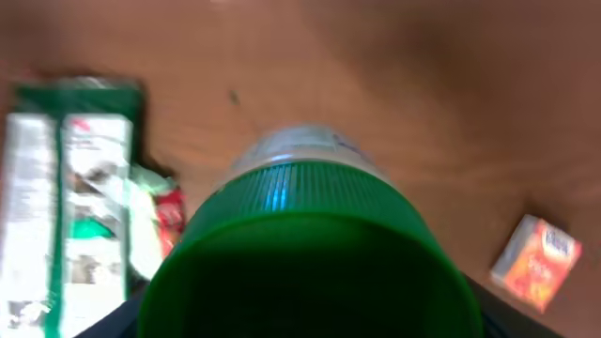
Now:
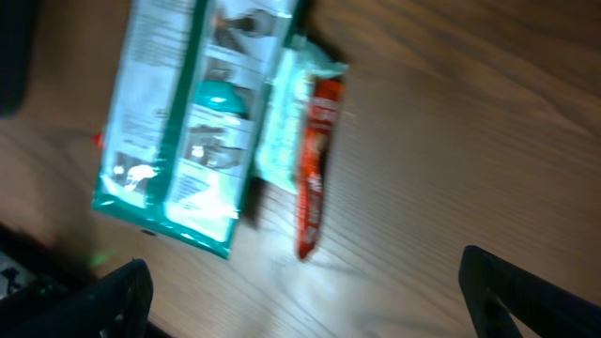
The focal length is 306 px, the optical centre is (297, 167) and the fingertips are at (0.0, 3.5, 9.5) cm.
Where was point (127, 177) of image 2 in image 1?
[21, 321]
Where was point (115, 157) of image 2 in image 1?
[8, 307]
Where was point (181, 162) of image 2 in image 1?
[70, 289]
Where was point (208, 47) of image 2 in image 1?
[70, 195]
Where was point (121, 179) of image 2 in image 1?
[16, 325]
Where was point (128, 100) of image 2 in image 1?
[12, 256]
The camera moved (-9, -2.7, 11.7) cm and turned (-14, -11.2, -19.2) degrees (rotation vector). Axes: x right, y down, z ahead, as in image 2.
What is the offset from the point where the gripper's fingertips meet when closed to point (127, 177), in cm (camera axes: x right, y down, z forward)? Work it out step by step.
Same point in image 1: (21, 321)
Lens distortion: small
With the camera's turn undone = (21, 321) rotated by (14, 11.2, 19.2) degrees = (107, 153)
Disparity in y = 153 − 177 = -24 px
Pixels from centre = 153 − 167 = -14 px
Depth = (focal length × move down − pixels from centre × move ahead) ÷ disparity = (306 × (-2.7) − (-14) × 11.7) ÷ (-24) = (-826.2 − (-163.8)) ÷ (-24) = -662.4 ÷ (-24) = 27.6 cm
Right of the camera ≈ -15.5 cm
Down from the camera ≈ 0.9 cm
From the fingertips = (right, down, depth) − fingertips = (-15.5, 0.9, 27.6) − (0.0, 3.5, 9.5) = (-15.5, -2.6, 18.1) cm
Between the fingers? no
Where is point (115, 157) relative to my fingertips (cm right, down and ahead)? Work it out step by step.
Same point in image 1: (8, 307)
Lens distortion: small
With the camera's turn undone = (8, 307) rotated by (14, 11.2, 19.2) degrees = (100, 139)
Disparity in y = 139 − 157 = -18 px
Pixels from centre = 139 − 167 = -28 px
Depth = (focal length × move down − pixels from centre × move ahead) ÷ disparity = (306 × (-2.7) − (-28) × 11.7) ÷ (-18) = (-826.2 − (-327.6)) ÷ (-18) = -498.6 ÷ (-18) = 27.7 cm
Right of the camera ≈ -16.6 cm
Down from the camera ≈ -1.0 cm
From the fingertips = (right, down, depth) − fingertips = (-16.6, -1.0, 27.7) − (0.0, 3.5, 9.5) = (-16.6, -4.5, 18.2) cm
Between the fingers? no
